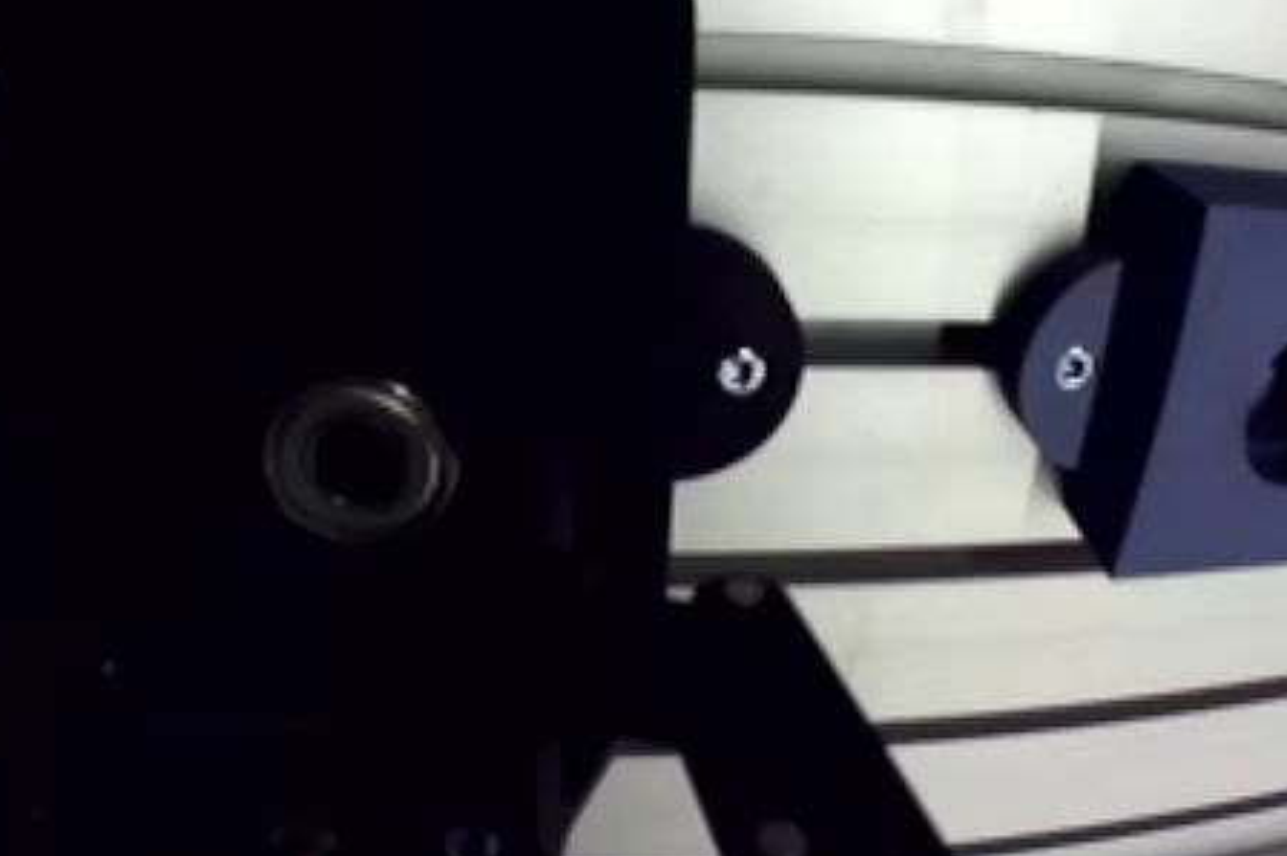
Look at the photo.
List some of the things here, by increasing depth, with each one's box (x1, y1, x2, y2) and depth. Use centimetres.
- small metal screw: [715, 345, 770, 399]; 18.4 cm
- metal ring: [264, 379, 460, 543]; 18.5 cm
- small metal screw: [1054, 345, 1097, 394]; 18.6 cm

